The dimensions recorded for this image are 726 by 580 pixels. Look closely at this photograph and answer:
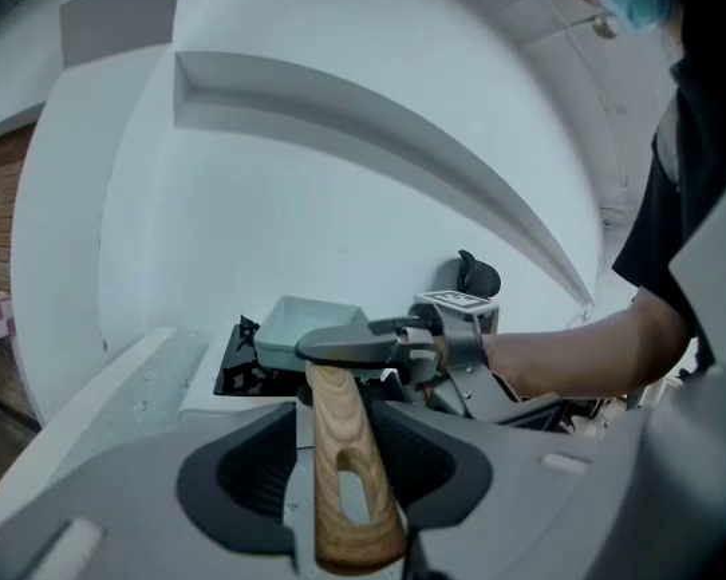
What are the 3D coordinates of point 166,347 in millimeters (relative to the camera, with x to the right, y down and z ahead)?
(-410, 118, 300)

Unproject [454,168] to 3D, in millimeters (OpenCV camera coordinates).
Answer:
(368, -478, 715)

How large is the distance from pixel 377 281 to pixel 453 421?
1.988ft

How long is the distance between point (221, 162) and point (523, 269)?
1.53 metres

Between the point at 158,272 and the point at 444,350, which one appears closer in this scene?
the point at 444,350

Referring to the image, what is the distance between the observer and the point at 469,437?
6.4 cm

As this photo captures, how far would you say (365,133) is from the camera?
1.902 ft

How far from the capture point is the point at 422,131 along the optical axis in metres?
0.55

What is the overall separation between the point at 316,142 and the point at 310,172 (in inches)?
3.97

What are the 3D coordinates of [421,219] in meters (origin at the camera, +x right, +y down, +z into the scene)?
(0.214, -0.259, 0.718)

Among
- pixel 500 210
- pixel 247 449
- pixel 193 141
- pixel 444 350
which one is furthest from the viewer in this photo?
pixel 500 210

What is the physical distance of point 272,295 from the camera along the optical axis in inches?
21.27

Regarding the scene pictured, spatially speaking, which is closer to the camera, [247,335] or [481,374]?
[481,374]

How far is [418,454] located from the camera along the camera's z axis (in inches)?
2.72

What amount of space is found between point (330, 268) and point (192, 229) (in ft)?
1.34

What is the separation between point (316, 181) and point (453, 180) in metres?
0.56

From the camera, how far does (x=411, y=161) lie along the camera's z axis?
0.67 m

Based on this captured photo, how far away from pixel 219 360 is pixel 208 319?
35.1 cm

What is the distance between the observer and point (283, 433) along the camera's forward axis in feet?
0.27

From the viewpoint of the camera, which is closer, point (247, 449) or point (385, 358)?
point (247, 449)

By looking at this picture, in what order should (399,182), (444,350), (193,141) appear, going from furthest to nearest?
(399,182) > (193,141) > (444,350)

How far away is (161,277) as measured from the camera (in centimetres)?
39.5

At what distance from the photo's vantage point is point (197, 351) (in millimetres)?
333
